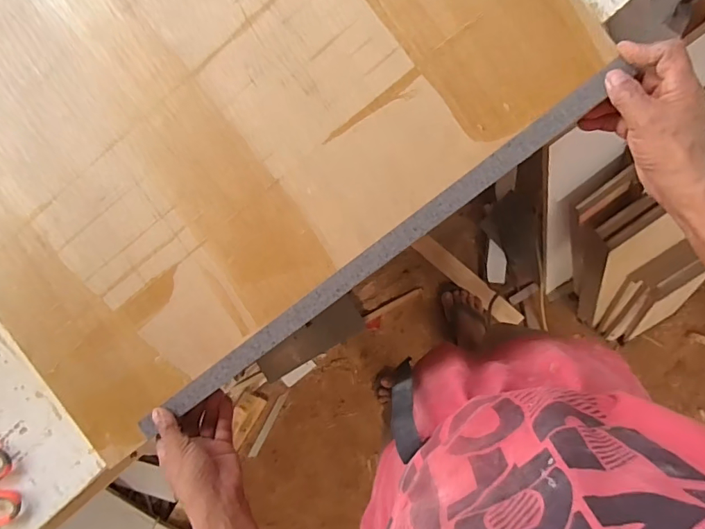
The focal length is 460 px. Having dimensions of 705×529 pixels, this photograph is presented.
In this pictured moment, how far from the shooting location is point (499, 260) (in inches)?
46.20

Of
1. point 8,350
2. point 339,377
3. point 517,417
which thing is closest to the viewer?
point 517,417

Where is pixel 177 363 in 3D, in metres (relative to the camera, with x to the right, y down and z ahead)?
(-0.186, 0.105, 0.483)

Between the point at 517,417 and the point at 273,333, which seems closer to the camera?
the point at 517,417

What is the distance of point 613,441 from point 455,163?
26.0 centimetres

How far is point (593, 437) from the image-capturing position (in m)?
0.290

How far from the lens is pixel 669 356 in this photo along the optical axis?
1.204 meters

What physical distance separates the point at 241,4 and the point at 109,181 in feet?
0.728

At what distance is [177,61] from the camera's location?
46.2 centimetres

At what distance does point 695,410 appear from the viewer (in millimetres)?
1197

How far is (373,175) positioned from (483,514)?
11.75 inches

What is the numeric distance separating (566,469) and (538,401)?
0.093m

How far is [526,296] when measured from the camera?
4.018 ft

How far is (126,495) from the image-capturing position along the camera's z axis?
129.2 centimetres

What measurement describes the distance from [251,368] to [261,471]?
31.3 cm

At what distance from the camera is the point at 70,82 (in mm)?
476

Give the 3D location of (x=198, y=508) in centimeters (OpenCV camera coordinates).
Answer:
(-14.5, 22.9, 42.4)

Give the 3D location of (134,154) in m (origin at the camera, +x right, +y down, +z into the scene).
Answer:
(-0.224, -0.113, 0.473)

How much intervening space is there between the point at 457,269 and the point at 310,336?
0.434 meters

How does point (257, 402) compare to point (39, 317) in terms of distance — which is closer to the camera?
point (39, 317)

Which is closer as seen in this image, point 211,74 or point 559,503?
point 559,503

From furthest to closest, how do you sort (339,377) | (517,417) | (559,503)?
(339,377) > (517,417) > (559,503)

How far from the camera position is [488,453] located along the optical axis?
12.01 inches
